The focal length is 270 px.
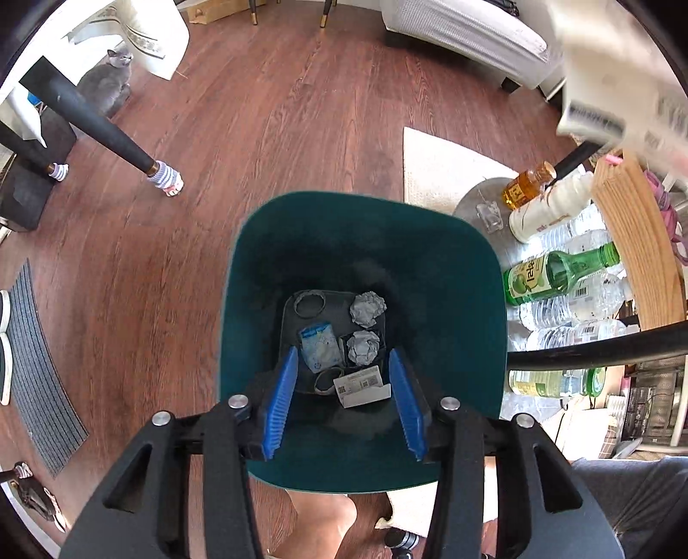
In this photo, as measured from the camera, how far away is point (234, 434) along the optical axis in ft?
0.200

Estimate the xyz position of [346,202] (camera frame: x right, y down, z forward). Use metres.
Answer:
(0.004, -0.065, 0.202)

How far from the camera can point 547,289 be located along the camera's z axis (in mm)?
278

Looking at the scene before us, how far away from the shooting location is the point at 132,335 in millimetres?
392

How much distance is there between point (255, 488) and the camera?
375 millimetres

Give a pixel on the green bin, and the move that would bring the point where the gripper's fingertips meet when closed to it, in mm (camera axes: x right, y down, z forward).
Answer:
[361,267], offset (27, -58, 223)

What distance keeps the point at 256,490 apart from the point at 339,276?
17.24 inches

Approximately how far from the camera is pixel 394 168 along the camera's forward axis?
551 millimetres

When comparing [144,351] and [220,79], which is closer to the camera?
[144,351]

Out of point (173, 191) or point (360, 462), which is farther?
point (173, 191)

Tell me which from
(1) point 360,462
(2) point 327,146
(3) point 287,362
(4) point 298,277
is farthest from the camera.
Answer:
(2) point 327,146

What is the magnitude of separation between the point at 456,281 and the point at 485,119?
0.786 m

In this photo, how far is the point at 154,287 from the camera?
0.419 metres

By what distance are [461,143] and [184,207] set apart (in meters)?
0.721

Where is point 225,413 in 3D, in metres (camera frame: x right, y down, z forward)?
(-0.035, 0.039, 0.069)

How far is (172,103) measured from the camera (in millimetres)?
510

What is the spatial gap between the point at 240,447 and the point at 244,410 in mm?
13

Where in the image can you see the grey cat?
(105, 84)

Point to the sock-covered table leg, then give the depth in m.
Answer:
(166, 181), 0.415 m

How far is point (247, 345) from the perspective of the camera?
0.723 ft
